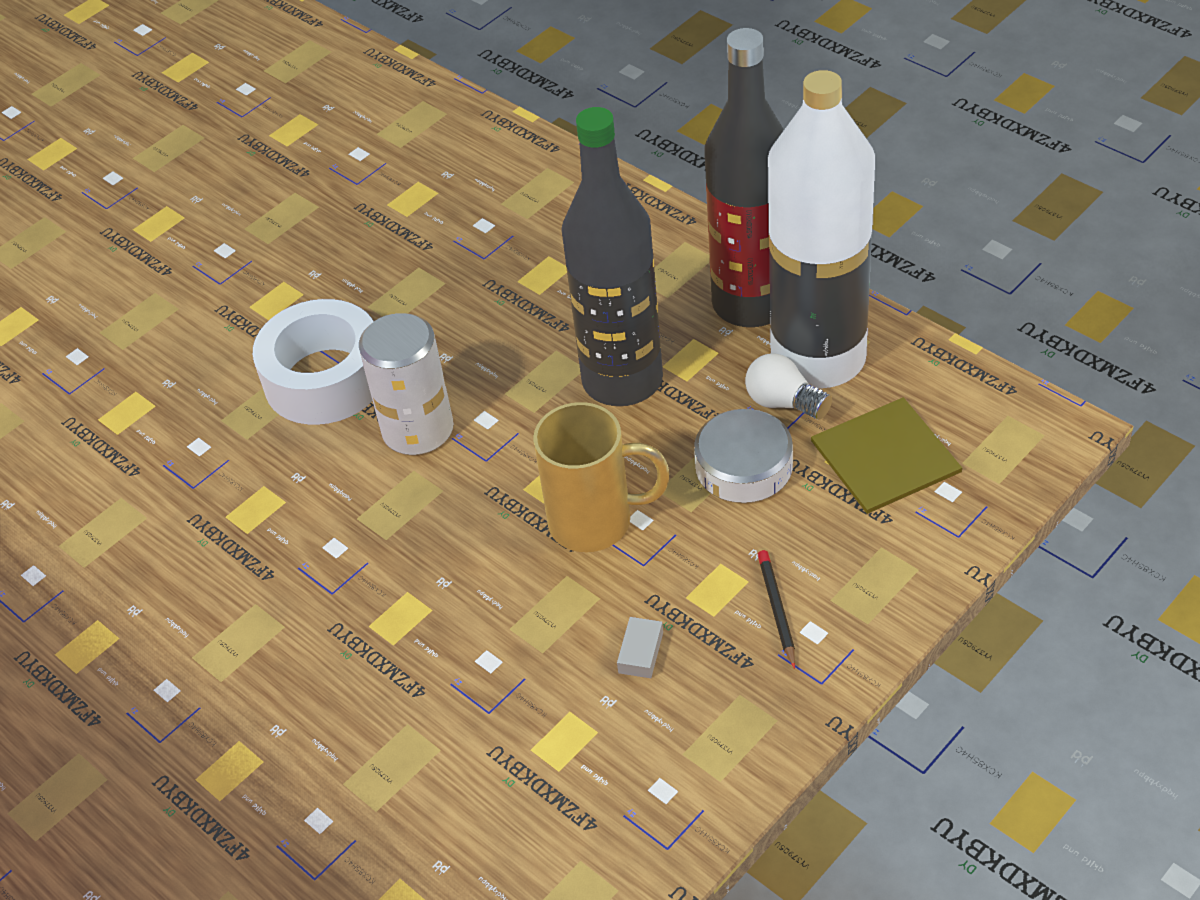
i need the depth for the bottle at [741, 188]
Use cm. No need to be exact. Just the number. 153
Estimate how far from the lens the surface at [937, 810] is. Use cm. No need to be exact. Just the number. 208
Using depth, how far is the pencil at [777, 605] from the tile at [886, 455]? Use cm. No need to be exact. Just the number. 19
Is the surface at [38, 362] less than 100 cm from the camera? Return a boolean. false
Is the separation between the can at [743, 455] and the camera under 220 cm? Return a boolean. true
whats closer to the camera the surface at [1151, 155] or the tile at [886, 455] tile at [886, 455]
